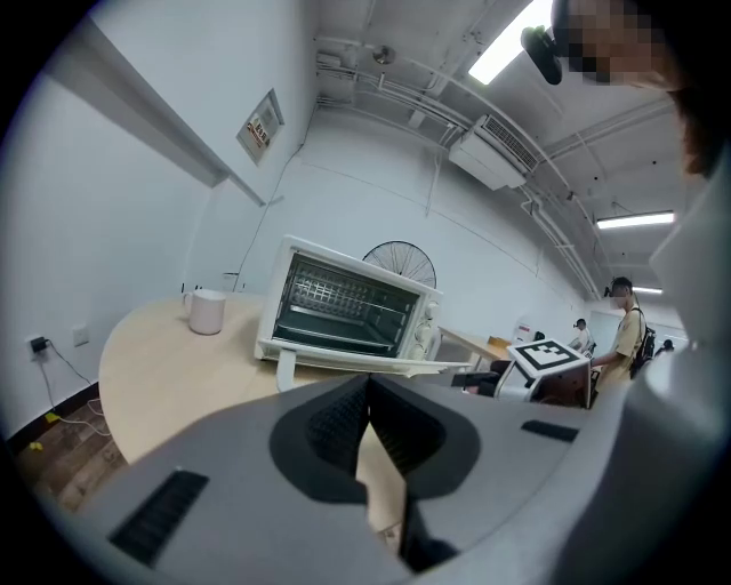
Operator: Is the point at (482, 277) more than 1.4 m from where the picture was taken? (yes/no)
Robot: Yes
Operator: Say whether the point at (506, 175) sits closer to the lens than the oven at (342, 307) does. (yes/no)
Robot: No
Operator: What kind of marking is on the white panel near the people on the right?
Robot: It has a black and white square pattern, like a printed marker.
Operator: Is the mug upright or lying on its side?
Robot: The mug is standing upright.
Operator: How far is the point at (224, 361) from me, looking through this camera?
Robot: 0.27 m
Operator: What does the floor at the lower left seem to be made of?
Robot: It seems to be made of brown wood or wood-look planks.
